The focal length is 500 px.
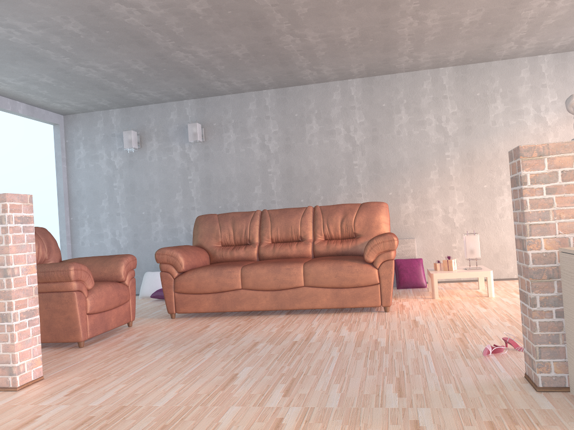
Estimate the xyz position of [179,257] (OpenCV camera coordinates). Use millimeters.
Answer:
(-976, 383, 4496)

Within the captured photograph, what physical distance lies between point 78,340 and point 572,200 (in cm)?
321

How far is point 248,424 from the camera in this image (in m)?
1.98

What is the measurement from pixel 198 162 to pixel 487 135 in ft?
11.4

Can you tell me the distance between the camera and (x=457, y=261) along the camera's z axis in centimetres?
567

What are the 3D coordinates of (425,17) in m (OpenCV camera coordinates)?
(1.18, -1.69, 4.23)

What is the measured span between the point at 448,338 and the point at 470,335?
16 cm

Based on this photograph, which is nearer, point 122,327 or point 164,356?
point 164,356

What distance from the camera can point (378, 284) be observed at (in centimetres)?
414

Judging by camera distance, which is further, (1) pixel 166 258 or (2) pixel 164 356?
(1) pixel 166 258

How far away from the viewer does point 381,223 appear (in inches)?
191

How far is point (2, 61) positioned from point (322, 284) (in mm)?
3566

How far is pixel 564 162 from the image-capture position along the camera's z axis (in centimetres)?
210

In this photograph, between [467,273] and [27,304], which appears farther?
[467,273]

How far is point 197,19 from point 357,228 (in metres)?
2.37

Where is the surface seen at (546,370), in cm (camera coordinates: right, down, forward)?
(110, 66, 211)

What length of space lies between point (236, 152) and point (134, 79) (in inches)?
58.7

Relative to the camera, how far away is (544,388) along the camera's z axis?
211 centimetres

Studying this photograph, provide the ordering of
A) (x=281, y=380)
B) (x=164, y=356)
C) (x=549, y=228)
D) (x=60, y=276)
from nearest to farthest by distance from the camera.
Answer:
(x=549, y=228)
(x=281, y=380)
(x=164, y=356)
(x=60, y=276)

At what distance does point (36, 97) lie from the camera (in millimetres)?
5779

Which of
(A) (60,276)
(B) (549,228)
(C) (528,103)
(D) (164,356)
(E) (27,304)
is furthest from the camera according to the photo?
(C) (528,103)

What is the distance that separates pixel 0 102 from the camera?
5.63 meters

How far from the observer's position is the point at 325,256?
4.83m
